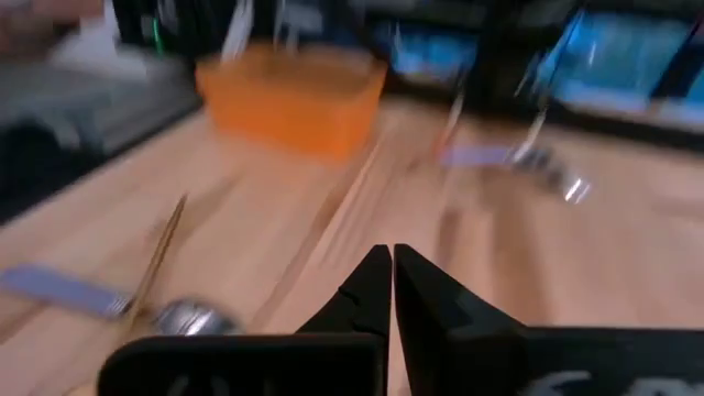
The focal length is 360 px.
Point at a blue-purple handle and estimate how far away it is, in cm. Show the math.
Pixel: (30, 279)
Opposite edges: (60, 304), (67, 276)
Size in pixels = √((67 − 60)² + (304 − 276)²) = 29 px
Physical size ≈ 1.9 cm
Depth = focal length × physical size ÷ size in pixels = 360 × 1.9 ÷ 29 = 23.6 cm
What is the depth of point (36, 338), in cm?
20.4
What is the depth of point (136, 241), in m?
0.270
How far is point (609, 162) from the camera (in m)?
0.436
